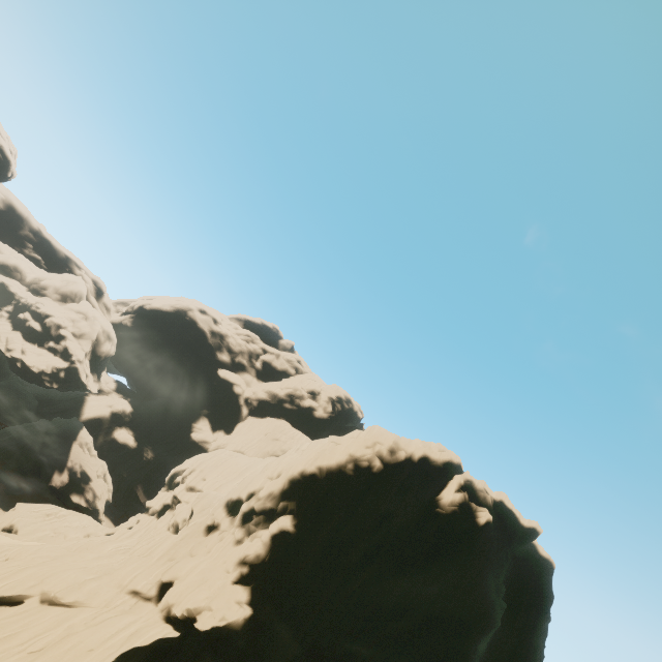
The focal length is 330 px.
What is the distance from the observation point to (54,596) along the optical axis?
21.3 metres

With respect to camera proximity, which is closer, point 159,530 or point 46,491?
point 159,530

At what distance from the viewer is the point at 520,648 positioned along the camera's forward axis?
104ft

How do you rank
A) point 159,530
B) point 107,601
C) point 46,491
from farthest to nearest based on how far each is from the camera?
point 46,491, point 159,530, point 107,601

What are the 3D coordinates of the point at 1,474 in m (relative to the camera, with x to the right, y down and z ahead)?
(-50.76, 22.07, 51.00)

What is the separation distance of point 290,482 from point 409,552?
1023 cm

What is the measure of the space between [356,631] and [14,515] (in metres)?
39.7

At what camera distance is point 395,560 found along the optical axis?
24.0 meters

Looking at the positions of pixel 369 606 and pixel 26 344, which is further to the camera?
pixel 26 344

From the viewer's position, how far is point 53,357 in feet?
198

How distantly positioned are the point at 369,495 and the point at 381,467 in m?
2.43

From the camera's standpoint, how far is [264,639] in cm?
2206

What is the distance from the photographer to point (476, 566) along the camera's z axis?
82.7ft

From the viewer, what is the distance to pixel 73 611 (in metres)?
20.5

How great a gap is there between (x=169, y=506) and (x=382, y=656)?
29.4 meters

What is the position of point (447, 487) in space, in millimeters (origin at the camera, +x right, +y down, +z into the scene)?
(9448, 12724, 26875)

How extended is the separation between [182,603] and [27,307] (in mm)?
68975

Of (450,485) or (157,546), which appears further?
(157,546)

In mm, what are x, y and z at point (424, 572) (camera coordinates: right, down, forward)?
(6748, 17410, 23859)

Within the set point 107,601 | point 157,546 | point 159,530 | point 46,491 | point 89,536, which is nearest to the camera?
point 107,601

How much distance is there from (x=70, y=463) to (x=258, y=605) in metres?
52.2

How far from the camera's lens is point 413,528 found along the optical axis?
980 inches

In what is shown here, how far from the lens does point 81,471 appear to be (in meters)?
58.1
